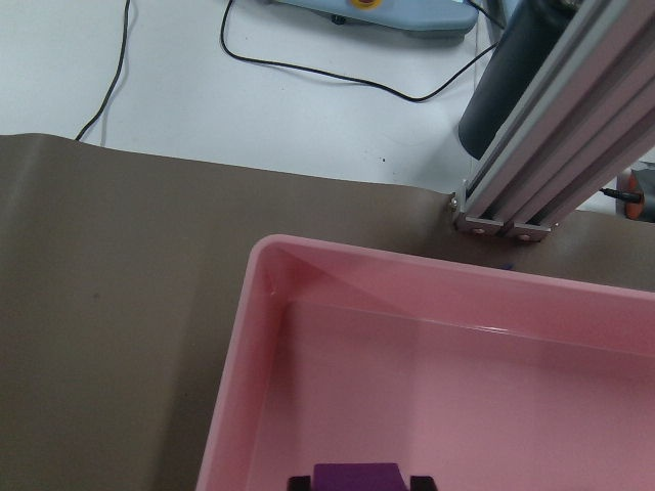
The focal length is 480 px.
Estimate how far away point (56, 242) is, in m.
0.327
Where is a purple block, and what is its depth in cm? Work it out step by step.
Location: (331, 476)
Edge pixels: (313, 477), (401, 477)
Apparent size = 401 - 313 = 88 px
Physical size: about 2.8 cm
Distance from the camera = focal length * physical size / apparent size = 480 * 2.8 / 88 = 15.3 cm
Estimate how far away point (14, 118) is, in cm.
48.9
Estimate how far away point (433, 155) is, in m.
0.494
